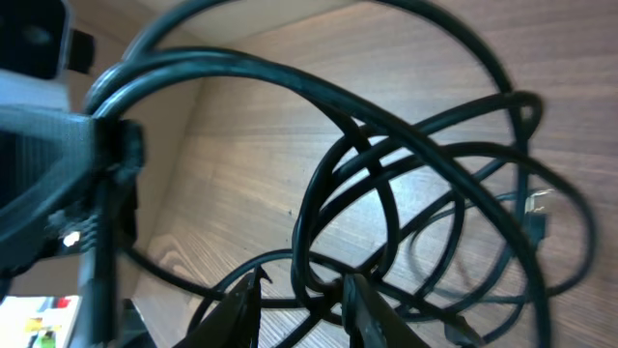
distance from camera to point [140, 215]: 35.0 in.
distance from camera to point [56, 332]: 68.6 in.
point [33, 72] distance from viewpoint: 6.0 in.
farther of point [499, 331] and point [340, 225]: Point [340, 225].
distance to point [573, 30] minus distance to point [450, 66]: -3.2 in.
